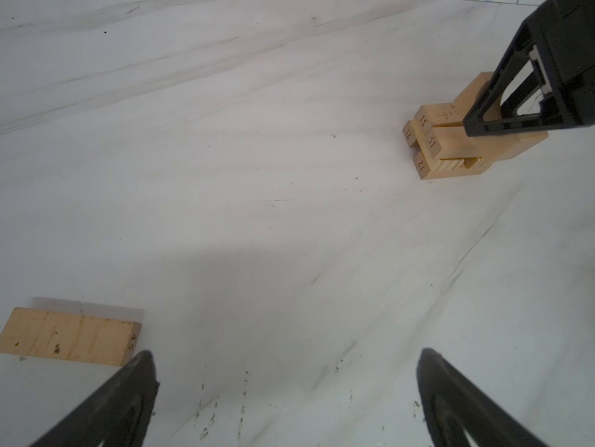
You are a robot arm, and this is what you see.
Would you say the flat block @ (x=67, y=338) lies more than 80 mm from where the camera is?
yes
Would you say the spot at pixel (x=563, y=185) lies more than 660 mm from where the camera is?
no
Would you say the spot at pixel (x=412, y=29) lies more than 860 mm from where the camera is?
no
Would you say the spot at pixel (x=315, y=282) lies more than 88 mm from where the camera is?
yes
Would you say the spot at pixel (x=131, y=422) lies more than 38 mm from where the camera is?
yes
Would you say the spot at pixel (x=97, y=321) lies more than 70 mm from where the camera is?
yes
